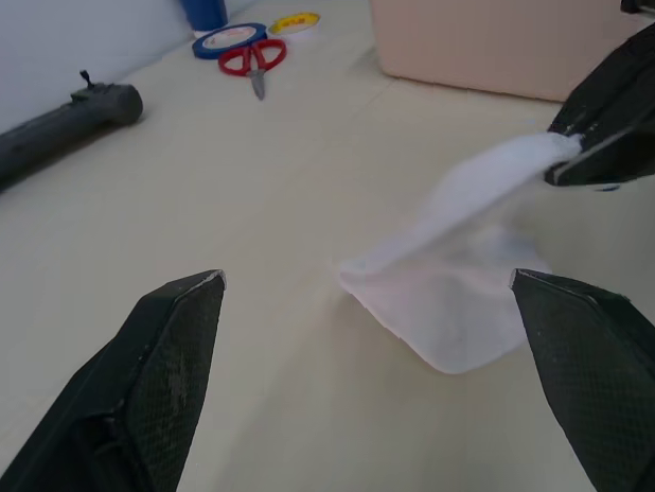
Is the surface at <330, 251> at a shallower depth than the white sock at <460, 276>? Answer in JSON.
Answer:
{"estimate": false}
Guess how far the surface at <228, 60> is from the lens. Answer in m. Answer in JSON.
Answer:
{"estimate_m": 0.558}
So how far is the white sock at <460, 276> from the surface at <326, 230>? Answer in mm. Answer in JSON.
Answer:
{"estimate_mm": 93}
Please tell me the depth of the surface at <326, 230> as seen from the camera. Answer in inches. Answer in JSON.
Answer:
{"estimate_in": 10.9}
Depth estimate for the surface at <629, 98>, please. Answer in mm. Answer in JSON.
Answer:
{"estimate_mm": 99}
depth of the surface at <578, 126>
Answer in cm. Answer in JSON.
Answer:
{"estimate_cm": 10.6}
